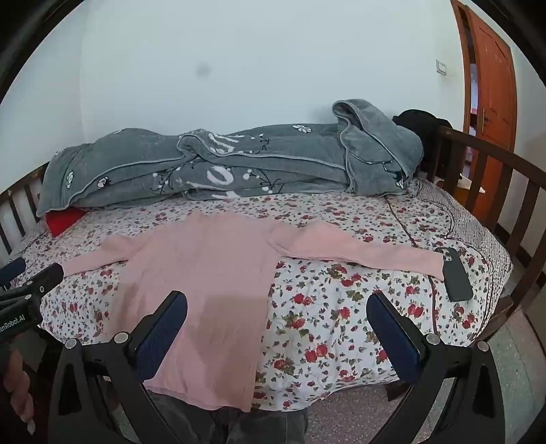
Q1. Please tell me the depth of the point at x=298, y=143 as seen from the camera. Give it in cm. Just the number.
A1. 72.2

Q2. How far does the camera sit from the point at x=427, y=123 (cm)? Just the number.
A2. 60.1

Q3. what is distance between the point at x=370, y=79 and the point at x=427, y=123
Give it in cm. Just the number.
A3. 41.8

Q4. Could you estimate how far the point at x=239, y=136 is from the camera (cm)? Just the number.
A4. 83.4

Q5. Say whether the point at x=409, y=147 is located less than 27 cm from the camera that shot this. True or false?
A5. false

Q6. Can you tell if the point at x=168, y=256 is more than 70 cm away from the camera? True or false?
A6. false

